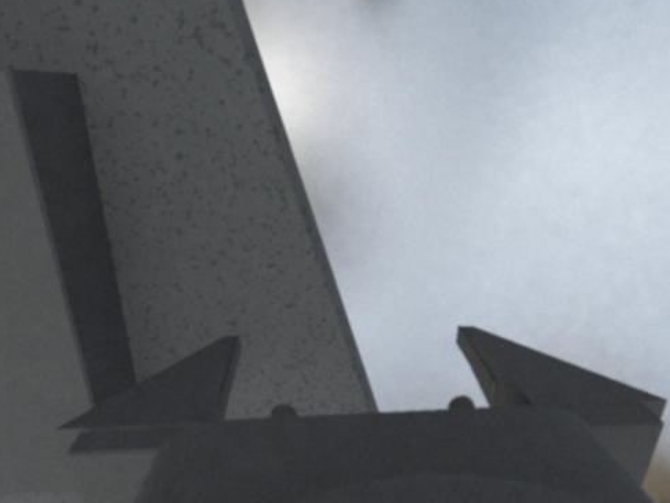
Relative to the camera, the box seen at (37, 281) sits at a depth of 10.5cm.
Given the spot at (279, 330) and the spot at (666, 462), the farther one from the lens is the spot at (666, 462).
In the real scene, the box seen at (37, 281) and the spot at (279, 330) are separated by 7.8cm, point to point.
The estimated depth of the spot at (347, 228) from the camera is 107.8cm.
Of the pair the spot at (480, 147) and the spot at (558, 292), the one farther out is the spot at (558, 292).
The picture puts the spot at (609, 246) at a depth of 115.7cm.
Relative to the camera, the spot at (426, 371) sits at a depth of 128.6cm.
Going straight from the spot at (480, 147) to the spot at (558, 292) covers 53.0cm.
